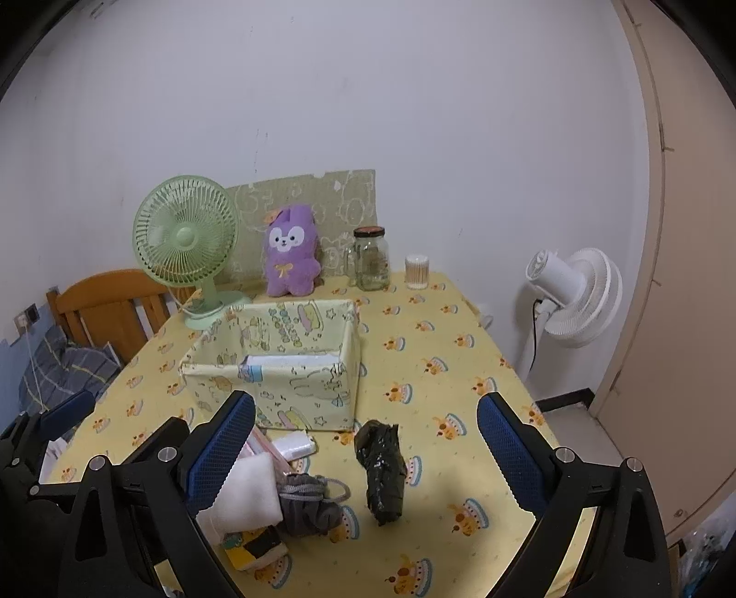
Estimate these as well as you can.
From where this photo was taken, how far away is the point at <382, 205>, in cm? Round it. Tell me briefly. The depth of the point at <382, 205> is 68 cm.
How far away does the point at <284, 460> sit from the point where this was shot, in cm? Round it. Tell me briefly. The distance between the lens and the point at <284, 460> is 25 cm.
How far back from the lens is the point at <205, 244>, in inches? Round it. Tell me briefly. The z-distance from the camera to the point at <205, 244> is 18 in.
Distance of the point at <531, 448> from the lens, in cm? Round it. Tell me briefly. Relative to the camera, the point at <531, 448> sits at a depth of 7 cm.
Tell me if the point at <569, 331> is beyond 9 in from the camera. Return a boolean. true
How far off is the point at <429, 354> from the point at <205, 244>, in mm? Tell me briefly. As the crow flies, the point at <205, 244> to the point at <429, 354> is 444 mm.
